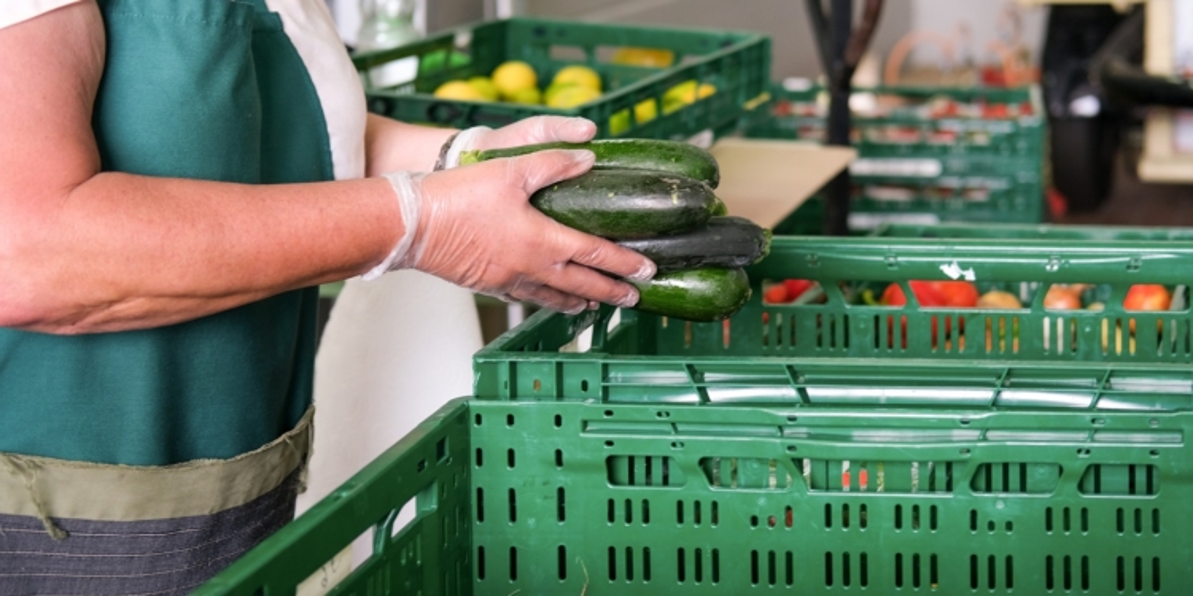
### Guess the length of the green crate at 594,53. Report lengths in feet. Answer in JSON.
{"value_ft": 1.7}

### the latex glove at 509,234 how wide
Report lengths in feet. Answer in JSON.
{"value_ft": 0.3}

### What is the longest measurement of the zucchini at 625,158 (feet)? Answer in JSON.
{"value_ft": 0.6}

### How far is the green crate at 594,53 from where the picture was taken (feet)? Answer in JSON.
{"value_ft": 9.8}

### Quick check: how far is the latex glove at 509,234 from the green crate at 594,53 (feet)? Answer in JSON.
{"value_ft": 4.7}

